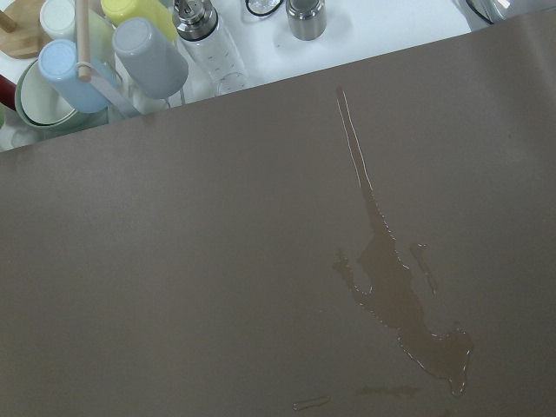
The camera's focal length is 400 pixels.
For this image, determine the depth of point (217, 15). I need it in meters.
~0.475 meters
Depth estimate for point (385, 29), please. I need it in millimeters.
~598 millimeters
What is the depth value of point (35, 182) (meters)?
~0.526 meters
